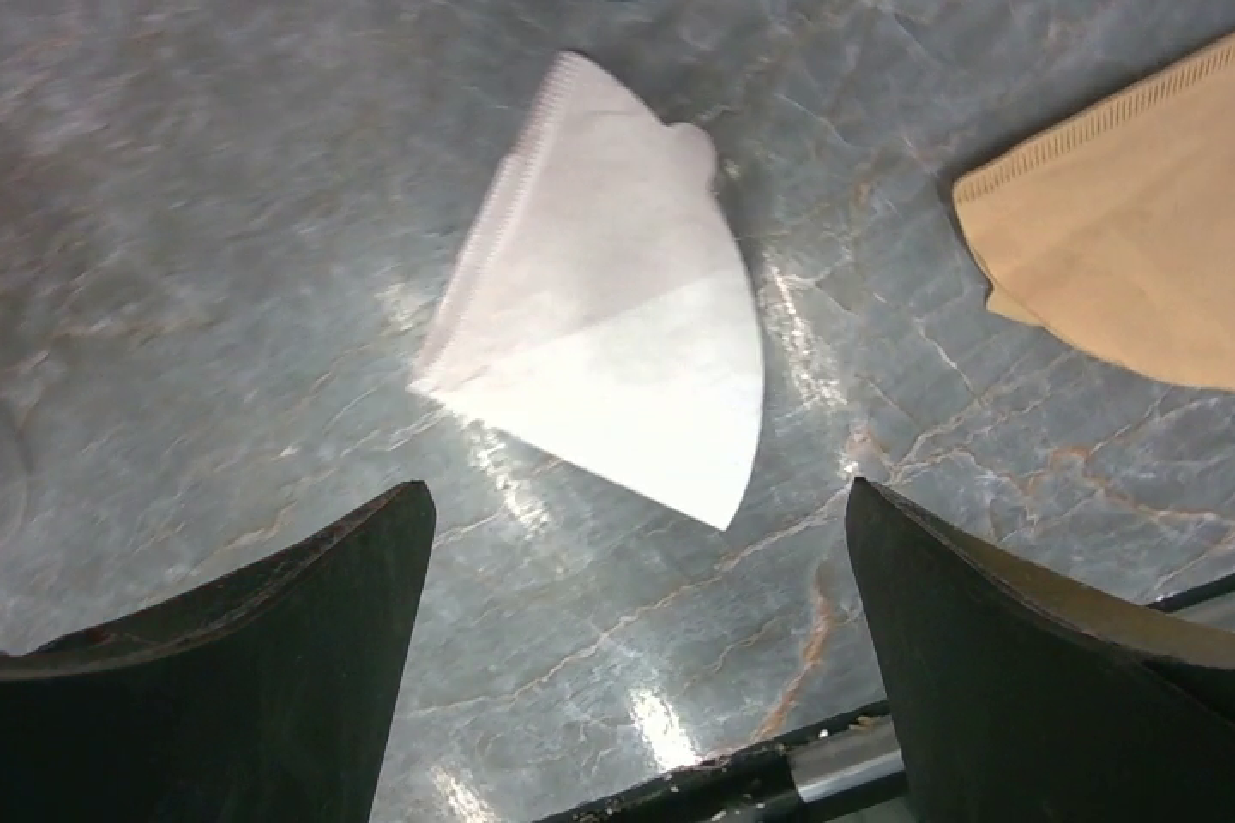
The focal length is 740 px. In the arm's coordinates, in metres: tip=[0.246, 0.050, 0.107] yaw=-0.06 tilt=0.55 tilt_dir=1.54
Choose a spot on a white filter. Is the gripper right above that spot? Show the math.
White filter: at (613, 371)
Spot straight below the gripper: (647, 373)
Gap right in the picture ≈ -0.010 m
Gap up in the picture ≈ 0.000 m
Picture right, in the arm's axes = (cos(yaw), sin(yaw)) = (cos(-0.06), sin(-0.06)) = (0.998, -0.060)
Picture up, in the arm's axes = (-sin(yaw), cos(yaw)) = (0.060, 0.998)
Move = gap right × picture right + gap up × picture up = -0.010 × (0.998, -0.060) + 0.000 × (0.060, 0.998) = (-0.010, 0.001) m
New position = tip + move = (0.246, 0.050) + (-0.010, 0.001) = (0.236, 0.051) m
Length of the move = √((-0.010)² + 0.001²) = 0.010 m
Lined up (within 0.02 m)? 0.010 < 0.02, so yes
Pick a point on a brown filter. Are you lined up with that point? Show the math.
Brown filter: at (1196, 240)
Spot straight below the gripper: (647, 373)
Gap right in the picture ≈ 0.168 m
Gap up in the picture ≈ 0.040 m
Picture right, in the arm's axes = (cos(yaw), sin(yaw)) = (cos(-0.06), sin(-0.06)) = (0.998, -0.060)
Picture up, in the arm's axes = (-sin(yaw), cos(yaw)) = (0.060, 0.998)
Move = gap right × picture right + gap up × picture up = 0.168 × (0.998, -0.060) + 0.040 × (0.060, 0.998) = (0.170, 0.030) m
New position = tip + move = (0.246, 0.050) + (0.170, 0.030) = (0.416, 0.080) m
Length of the move = √(0.170² + 0.030²) = 0.173 m
Lined up (within 0.02 m)? 0.173 ≥ 0.02, so no
